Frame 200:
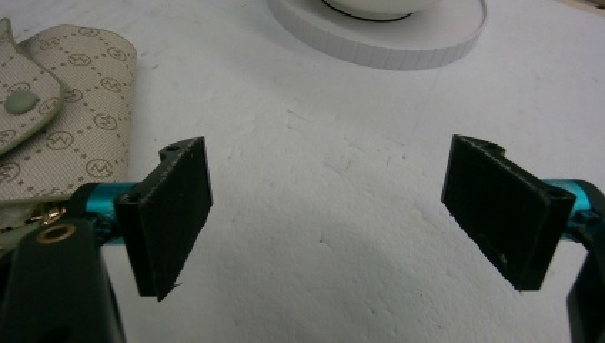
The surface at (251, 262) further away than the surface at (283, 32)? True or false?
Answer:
false
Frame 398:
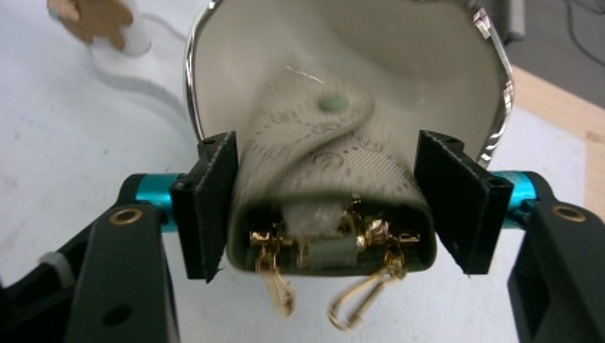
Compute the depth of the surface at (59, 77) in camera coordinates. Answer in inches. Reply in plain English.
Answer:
Around 7.9 inches.
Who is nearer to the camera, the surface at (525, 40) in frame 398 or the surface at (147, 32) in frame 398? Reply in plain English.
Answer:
It's the surface at (147, 32) in frame 398.
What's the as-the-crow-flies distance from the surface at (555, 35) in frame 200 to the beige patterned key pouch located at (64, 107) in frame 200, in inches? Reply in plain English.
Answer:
The distance is about 13.3 inches.
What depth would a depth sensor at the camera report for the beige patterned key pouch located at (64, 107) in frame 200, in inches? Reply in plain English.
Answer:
About 4.8 inches from the camera.
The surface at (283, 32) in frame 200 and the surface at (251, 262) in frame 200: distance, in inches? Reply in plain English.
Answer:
Roughly 6.3 inches in a straight line.
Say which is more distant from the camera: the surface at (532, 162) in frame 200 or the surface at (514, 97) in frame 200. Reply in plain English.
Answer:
I'd go with the surface at (514, 97) in frame 200.
